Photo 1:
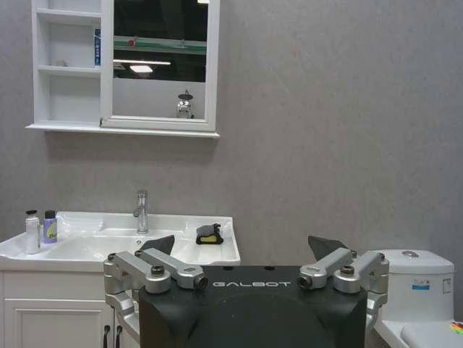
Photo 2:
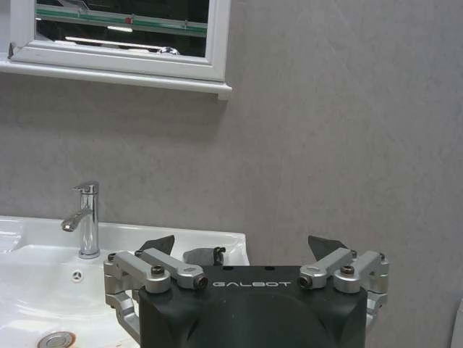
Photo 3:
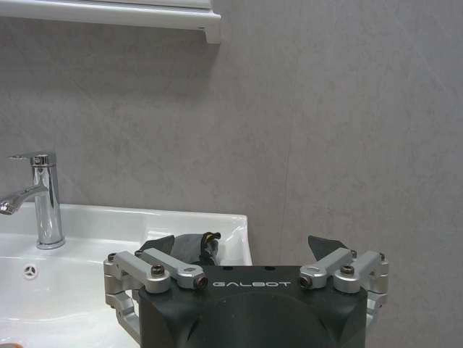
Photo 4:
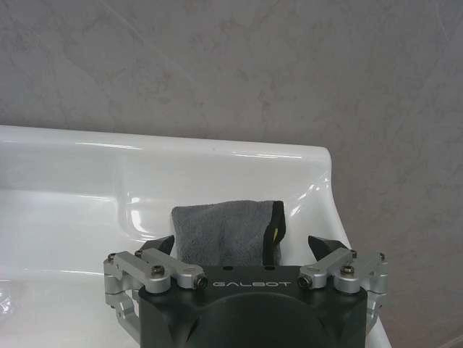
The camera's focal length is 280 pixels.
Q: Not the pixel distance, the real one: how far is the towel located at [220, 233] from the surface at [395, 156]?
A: About 0.25 meters
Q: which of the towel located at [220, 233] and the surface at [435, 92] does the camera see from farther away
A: The surface at [435, 92]
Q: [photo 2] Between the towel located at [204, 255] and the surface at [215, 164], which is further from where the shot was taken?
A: The surface at [215, 164]
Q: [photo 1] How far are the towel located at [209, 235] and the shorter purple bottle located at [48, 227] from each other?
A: About 0.60 meters
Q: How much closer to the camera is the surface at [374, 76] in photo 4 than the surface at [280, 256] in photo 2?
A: 0.55 meters
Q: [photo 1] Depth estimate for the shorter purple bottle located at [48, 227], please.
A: About 1.04 meters
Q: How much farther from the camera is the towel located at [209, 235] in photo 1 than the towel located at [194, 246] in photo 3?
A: 0.67 meters
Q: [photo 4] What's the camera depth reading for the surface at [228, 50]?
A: About 0.25 meters
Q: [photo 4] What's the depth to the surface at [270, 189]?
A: About 0.30 meters
